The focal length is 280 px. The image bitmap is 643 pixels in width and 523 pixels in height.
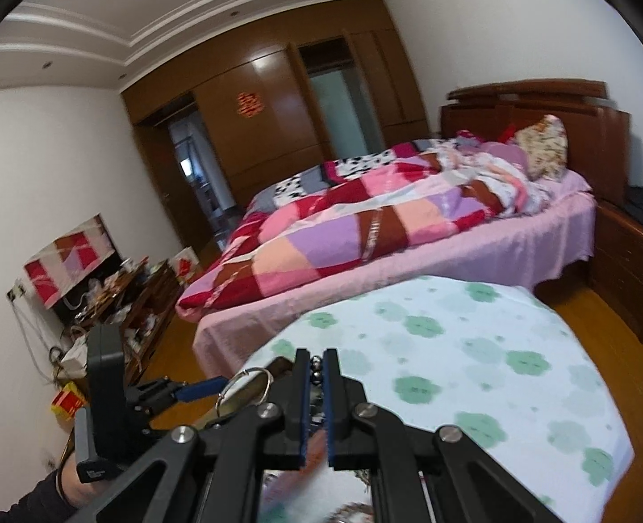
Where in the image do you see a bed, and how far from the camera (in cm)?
(410, 233), 93.8 cm

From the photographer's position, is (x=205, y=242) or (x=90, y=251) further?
(x=205, y=242)

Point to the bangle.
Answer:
[245, 390]

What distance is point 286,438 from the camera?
6.7 centimetres

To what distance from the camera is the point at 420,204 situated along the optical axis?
100.8 cm

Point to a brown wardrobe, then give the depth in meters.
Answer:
(266,129), 2.963 meters

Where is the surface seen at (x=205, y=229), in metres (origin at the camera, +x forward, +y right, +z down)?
(3.907, -1.767, -0.522)

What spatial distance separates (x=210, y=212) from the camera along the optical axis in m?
4.235

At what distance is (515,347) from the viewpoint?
12.01 inches

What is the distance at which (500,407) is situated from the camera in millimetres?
245

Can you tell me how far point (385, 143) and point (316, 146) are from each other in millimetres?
838

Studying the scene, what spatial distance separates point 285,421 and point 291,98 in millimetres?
3407

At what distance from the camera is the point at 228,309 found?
959 mm

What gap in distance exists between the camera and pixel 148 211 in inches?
107.28

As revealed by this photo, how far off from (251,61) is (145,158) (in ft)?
5.824

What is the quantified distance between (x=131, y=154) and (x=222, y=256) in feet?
8.465

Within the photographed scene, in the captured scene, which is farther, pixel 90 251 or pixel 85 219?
pixel 85 219

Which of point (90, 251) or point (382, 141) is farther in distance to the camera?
point (382, 141)

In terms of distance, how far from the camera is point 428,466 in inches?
2.24

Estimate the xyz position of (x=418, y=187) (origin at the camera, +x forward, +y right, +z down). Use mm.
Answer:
(1118, 422, -331)
